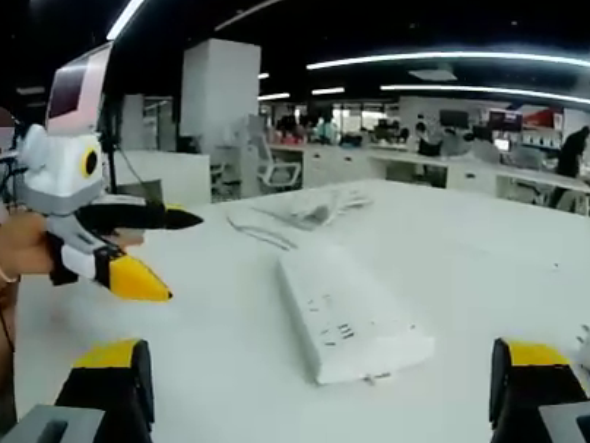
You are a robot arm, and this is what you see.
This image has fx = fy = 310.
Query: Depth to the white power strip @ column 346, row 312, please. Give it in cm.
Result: about 24.6 cm
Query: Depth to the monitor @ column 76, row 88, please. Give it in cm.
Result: about 65.7 cm
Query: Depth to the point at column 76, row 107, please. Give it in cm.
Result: about 65.6 cm
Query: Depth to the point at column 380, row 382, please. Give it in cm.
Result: about 19.8 cm
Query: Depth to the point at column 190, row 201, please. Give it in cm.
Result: about 222.3 cm
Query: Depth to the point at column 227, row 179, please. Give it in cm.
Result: about 447.3 cm
